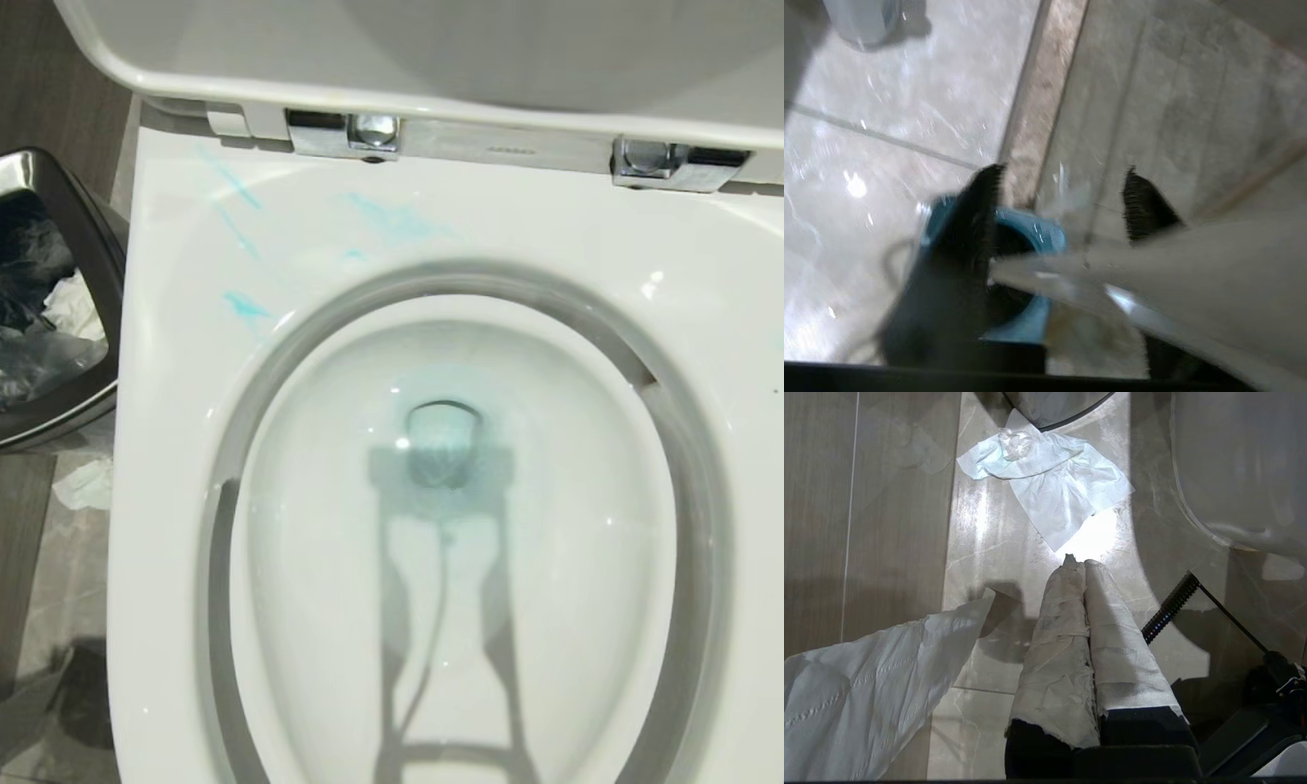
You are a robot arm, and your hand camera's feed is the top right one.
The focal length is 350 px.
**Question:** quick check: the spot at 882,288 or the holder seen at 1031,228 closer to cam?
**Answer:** The holder seen at 1031,228

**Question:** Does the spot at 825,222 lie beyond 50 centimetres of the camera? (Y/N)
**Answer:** N

